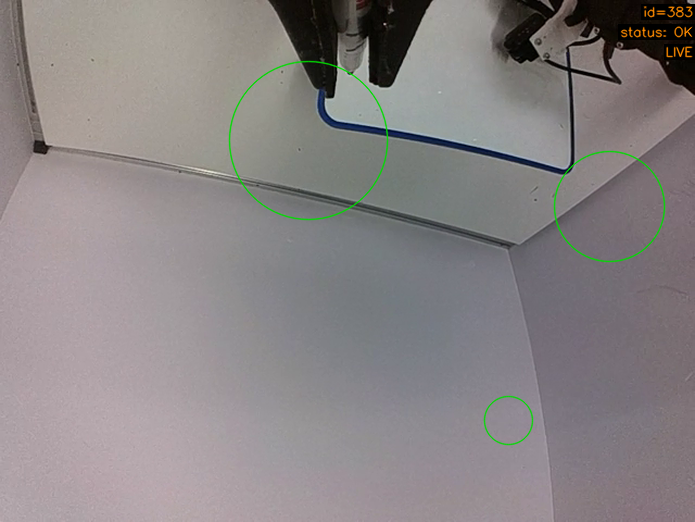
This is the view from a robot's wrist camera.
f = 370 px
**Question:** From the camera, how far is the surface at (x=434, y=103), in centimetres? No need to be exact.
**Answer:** Looks like 32 centimeters.

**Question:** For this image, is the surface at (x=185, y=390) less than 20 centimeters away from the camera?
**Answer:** No.

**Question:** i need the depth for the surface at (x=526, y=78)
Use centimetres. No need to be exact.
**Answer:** 35 centimeters, roughly.

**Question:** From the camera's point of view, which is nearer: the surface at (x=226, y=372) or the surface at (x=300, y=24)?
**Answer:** It's the surface at (x=300, y=24).

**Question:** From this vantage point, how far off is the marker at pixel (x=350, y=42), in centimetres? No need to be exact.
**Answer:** That's 8 centimeters.

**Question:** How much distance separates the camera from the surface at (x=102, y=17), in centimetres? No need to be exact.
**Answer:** Approximately 33 centimeters.

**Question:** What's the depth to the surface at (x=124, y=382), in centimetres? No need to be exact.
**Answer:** About 45 centimeters.

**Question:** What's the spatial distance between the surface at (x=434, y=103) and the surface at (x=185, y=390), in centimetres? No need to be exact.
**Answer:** Roughly 49 centimeters.

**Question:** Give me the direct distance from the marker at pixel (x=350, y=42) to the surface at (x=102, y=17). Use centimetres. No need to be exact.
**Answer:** I'd say 48 centimeters.

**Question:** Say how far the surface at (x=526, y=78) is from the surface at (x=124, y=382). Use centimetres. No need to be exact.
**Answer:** ~64 centimeters

